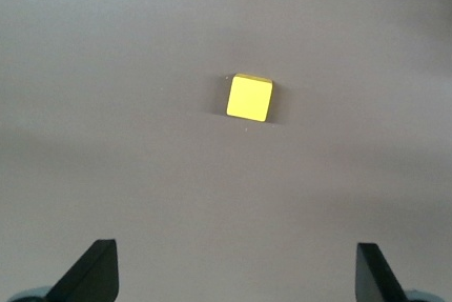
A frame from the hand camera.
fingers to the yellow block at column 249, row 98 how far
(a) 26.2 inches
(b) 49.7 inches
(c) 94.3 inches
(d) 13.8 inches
(d) 13.8 inches
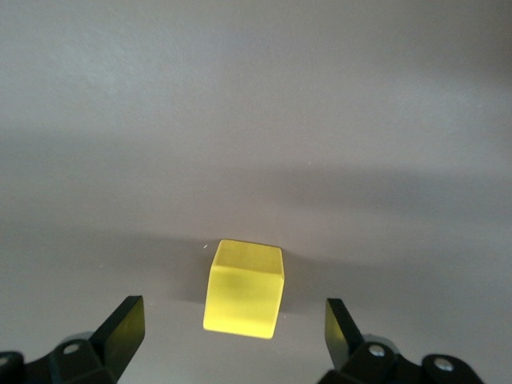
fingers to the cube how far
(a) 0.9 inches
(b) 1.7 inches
(b) 1.7 inches
